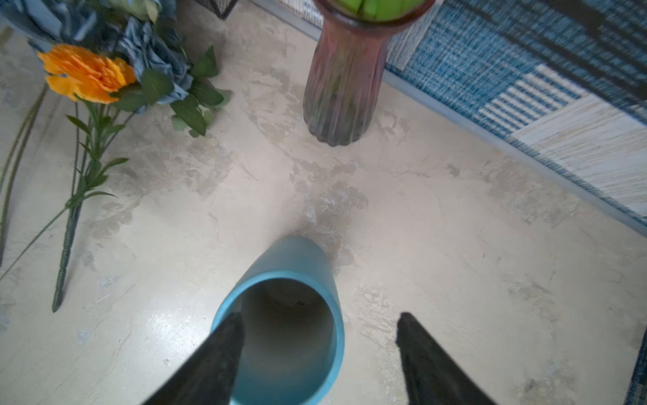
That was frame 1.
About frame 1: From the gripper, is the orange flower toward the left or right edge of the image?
left

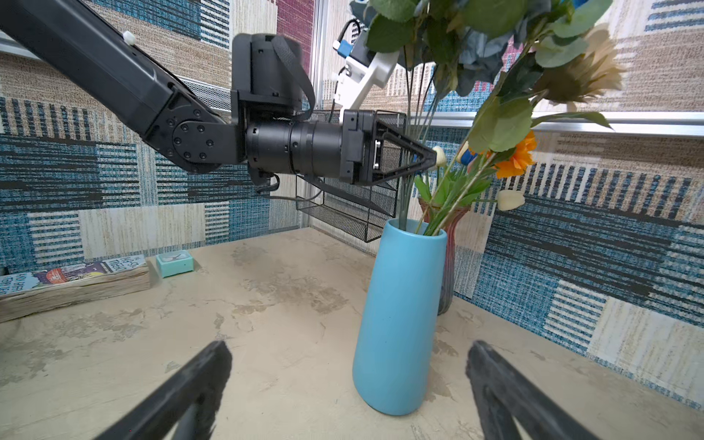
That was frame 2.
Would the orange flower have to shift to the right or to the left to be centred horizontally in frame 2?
left

